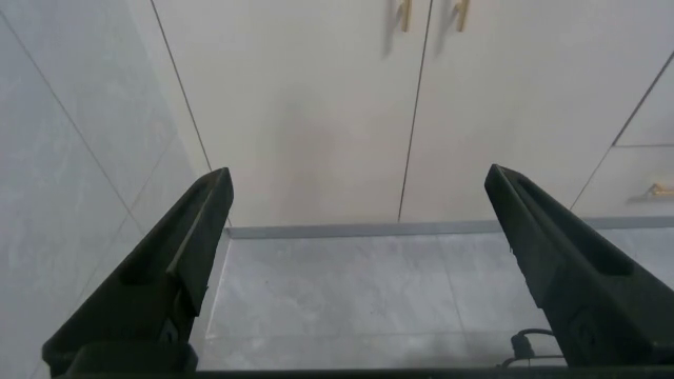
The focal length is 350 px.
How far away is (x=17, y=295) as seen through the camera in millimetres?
318

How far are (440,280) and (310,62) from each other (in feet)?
1.902

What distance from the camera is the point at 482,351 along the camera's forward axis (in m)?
0.699

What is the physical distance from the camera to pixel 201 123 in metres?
0.590

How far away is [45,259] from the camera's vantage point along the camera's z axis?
34.5 cm

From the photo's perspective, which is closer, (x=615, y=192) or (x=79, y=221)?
(x=79, y=221)

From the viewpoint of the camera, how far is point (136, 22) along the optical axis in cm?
47.5

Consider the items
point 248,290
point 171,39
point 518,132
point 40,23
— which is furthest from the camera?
point 248,290

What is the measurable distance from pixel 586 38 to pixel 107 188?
71.6 cm

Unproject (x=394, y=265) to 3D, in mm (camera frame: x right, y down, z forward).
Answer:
(144, 182, 842)

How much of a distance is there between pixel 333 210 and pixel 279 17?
399mm

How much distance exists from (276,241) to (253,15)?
556 mm

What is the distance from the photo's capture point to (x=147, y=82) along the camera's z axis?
511 millimetres

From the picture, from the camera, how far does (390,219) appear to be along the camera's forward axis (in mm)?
778

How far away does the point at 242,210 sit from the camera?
741 mm

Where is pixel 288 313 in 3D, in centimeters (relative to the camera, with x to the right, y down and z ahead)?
(-10.7, 27.1, 76.2)

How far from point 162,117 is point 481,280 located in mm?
759

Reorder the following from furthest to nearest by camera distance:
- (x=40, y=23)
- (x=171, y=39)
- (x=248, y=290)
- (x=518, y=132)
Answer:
(x=248, y=290) → (x=518, y=132) → (x=171, y=39) → (x=40, y=23)

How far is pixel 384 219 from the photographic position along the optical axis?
0.777 metres

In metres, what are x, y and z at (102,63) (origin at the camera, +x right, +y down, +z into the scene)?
(-0.284, -0.156, 0.414)

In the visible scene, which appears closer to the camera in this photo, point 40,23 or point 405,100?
point 40,23

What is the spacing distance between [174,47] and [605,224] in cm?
105.1

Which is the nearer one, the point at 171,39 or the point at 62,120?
the point at 62,120
